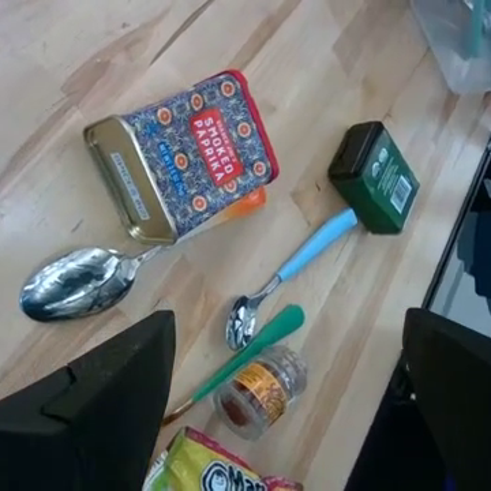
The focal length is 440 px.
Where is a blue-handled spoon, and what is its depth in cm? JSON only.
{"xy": [243, 313], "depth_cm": 29.3}
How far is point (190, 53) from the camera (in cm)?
26.4
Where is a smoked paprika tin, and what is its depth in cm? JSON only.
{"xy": [183, 154], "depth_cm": 21.4}
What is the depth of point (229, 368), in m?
0.292
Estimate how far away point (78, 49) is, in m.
0.220
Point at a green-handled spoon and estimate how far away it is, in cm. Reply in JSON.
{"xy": [285, 322], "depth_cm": 32.9}
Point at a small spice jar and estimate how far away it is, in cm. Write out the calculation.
Location: (255, 397)
Endpoints: (226, 424), (298, 357)
Size in pixels = sqrt((298 - 226)^2 + (424 - 357)^2) = 98 px
Physical size: about 6.3 cm
Depth = focal length * physical size / size in pixels = 440 * 6.3 / 98 = 28.3 cm
